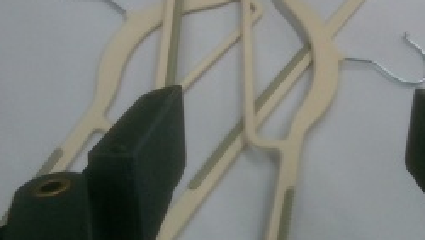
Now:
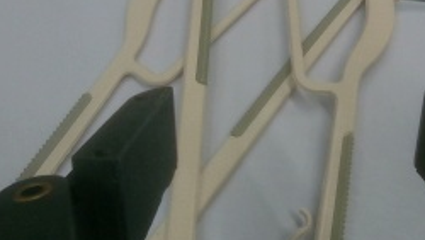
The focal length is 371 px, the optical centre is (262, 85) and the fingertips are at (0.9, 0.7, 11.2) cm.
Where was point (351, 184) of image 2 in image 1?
[290, 233]
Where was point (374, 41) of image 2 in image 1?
[319, 100]
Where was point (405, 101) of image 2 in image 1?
[343, 155]
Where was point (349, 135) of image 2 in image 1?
[291, 188]
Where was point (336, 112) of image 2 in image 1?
[280, 167]
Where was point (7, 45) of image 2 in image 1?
out of view
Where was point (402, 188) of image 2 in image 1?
[336, 234]
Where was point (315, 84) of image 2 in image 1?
[263, 141]
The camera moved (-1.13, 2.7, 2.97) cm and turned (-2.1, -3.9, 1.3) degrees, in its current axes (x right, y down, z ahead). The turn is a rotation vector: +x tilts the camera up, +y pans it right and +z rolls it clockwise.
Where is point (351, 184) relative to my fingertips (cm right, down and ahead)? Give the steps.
Match in image 1: (290, 233)
Lens distortion: small
Without the rotation = (290, 233) rotated by (2.1, 3.9, -1.3) degrees = (318, 218)
Disparity in y = 218 - 184 = 34 px
Pixels from centre = 218 - 85 = 133 px
Depth = (focal length * move down - pixels from centre * move ahead) / disparity = (371 * 2.7 - 133 * 2.97) / 34 = (1001.7 - 395.01) / 34 = 606.69 / 34 = 17.8 cm
Right of the camera = (x - centre x) * depth / focal length = (351 - 262) * 17.8 / 371 = 4.3 cm
Down from the camera = (y - centre y) * depth / focal length = (184 - 85) * 17.8 / 371 = 4.7 cm
Offset = (right, down, depth) - fingertips = (4.3, 4.7, 17.8) - (0.9, 0.7, 11.2) = (3.4, 4.0, 6.6) cm
Would closing now pinch that exact spot? no
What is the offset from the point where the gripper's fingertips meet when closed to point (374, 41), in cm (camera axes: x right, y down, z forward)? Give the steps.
Match in image 1: (319, 100)
Lens distortion: small
Without the rotation = (319, 100) rotated by (2.1, 3.9, -1.3) degrees = (345, 85)
Disparity in y = 85 - 41 = 44 px
Pixels from centre = 85 - 85 = 0 px
Depth = (focal length * move down - pixels from centre * move ahead) / disparity = (371 * 2.7 - 0 * 2.97) / 44 = (1001.7 - 0) / 44 = 1001.7 / 44 = 22.8 cm
Right of the camera = (x - centre x) * depth / focal length = (374 - 262) * 22.8 / 371 = 6.9 cm
Down from the camera = (y - centre y) * depth / focal length = (41 - 85) * 22.8 / 371 = -2.7 cm
Offset = (right, down, depth) - fingertips = (6.9, -2.7, 22.8) - (0.9, 0.7, 11.2) = (6.0, -3.4, 11.6) cm
Would closing now pinch that exact spot? no
